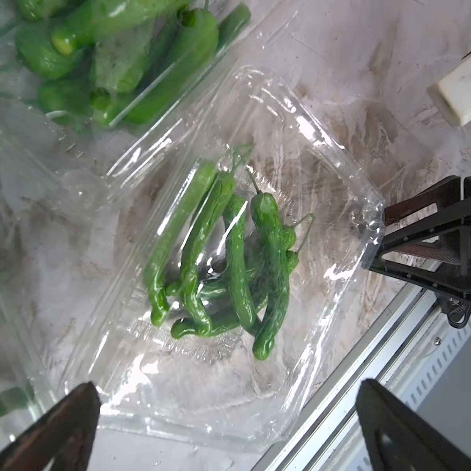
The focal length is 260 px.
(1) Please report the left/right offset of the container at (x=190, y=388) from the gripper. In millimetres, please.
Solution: 30mm left.
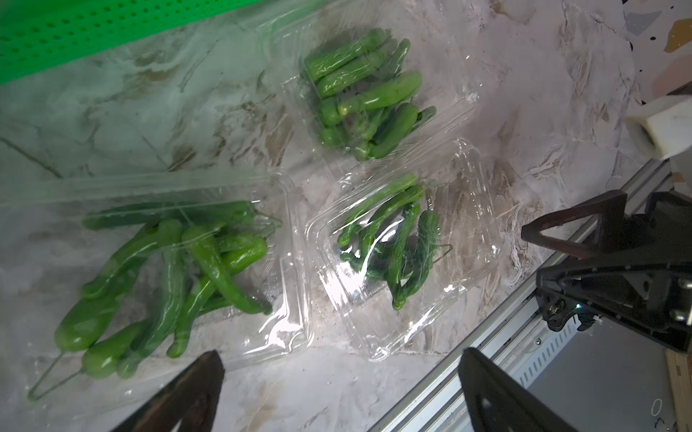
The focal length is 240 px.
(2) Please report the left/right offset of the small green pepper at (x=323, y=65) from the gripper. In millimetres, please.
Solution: 17mm left.
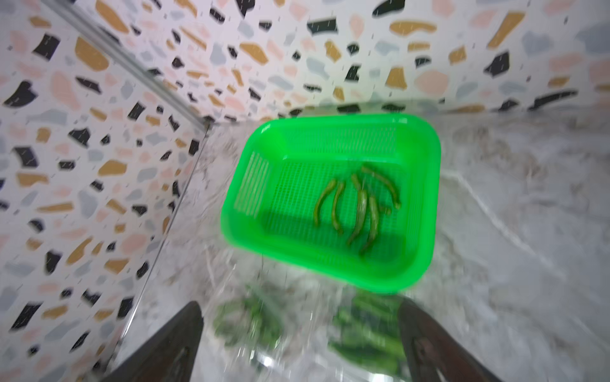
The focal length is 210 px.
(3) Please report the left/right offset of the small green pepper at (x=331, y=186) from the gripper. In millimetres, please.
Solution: 62mm right.
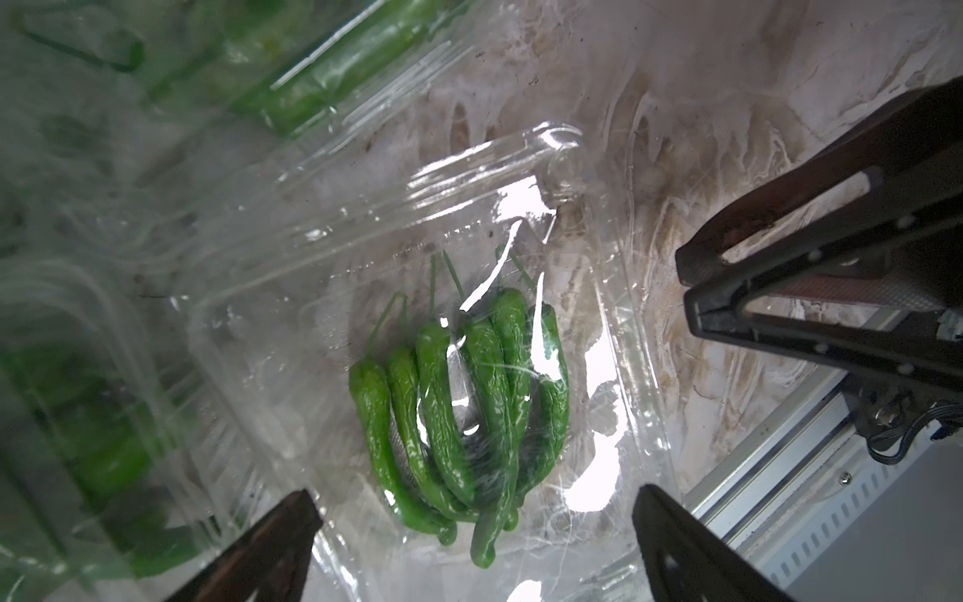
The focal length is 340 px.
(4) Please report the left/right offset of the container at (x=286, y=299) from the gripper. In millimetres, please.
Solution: 82mm left.
